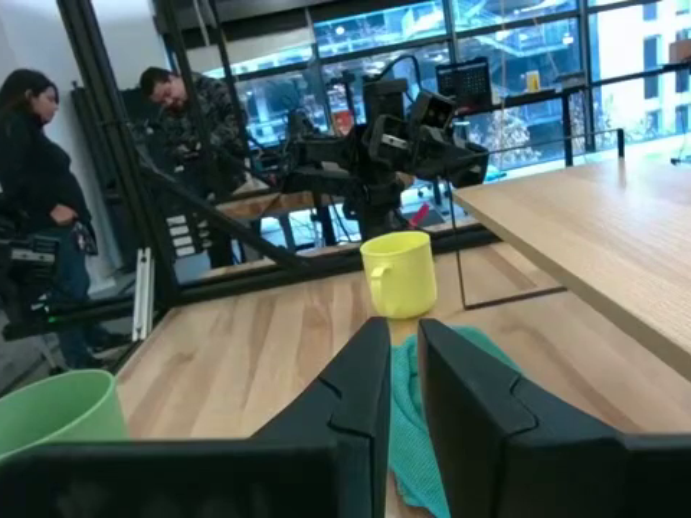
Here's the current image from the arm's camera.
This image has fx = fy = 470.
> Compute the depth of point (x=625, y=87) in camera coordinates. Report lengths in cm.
405.4 cm
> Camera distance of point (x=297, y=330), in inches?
23.9 in
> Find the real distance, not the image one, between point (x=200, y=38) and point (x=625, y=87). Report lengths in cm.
396.6 cm
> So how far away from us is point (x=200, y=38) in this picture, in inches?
177.5 in
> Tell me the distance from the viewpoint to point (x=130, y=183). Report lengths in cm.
72.5 cm
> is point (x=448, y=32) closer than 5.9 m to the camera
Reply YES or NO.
YES
